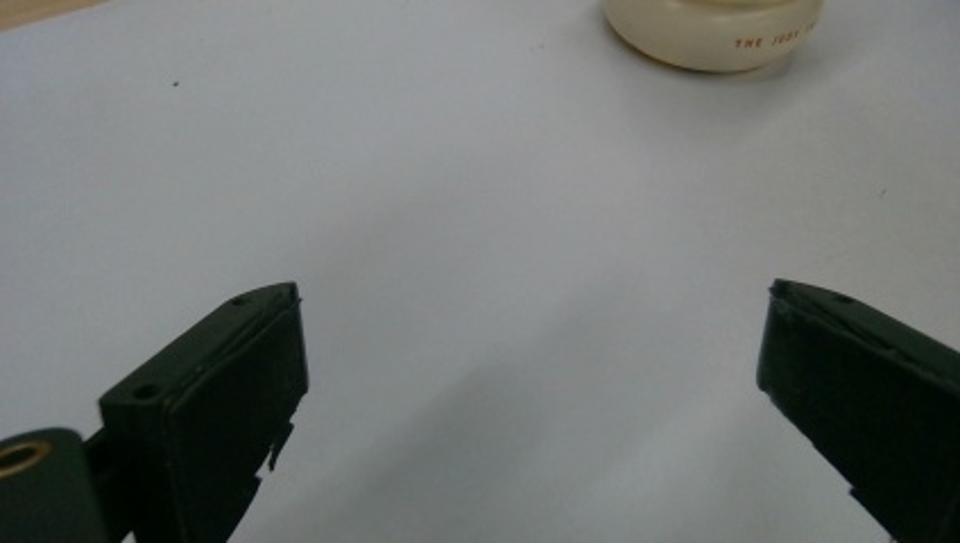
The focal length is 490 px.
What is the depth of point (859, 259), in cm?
17.4
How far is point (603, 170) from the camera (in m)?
0.198
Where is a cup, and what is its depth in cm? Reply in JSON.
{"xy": [712, 35], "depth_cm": 20.9}
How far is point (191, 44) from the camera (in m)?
0.249
